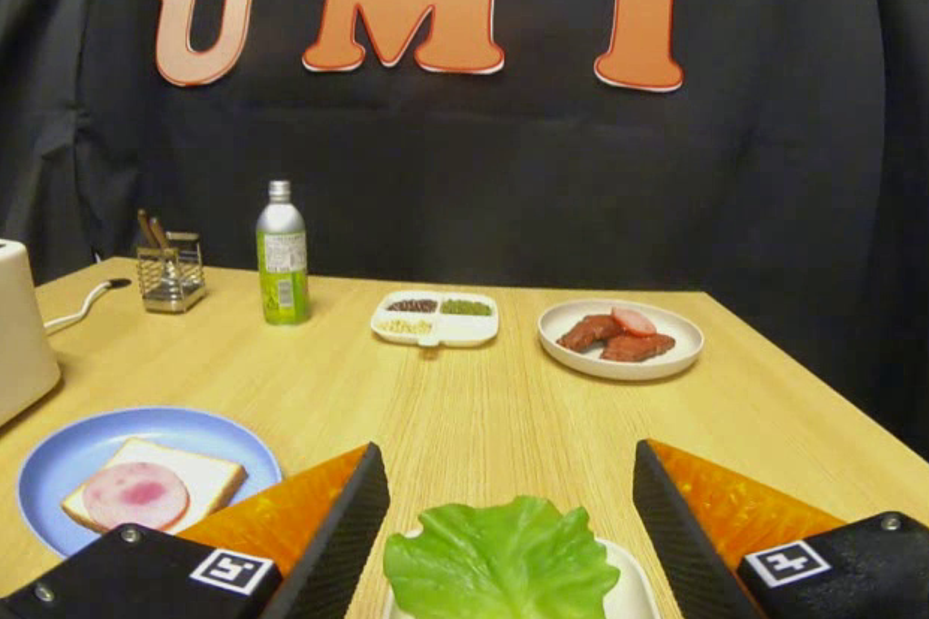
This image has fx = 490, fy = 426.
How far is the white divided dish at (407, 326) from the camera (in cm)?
63.2
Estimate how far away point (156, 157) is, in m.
0.86
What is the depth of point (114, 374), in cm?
36.8
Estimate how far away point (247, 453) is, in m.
0.28
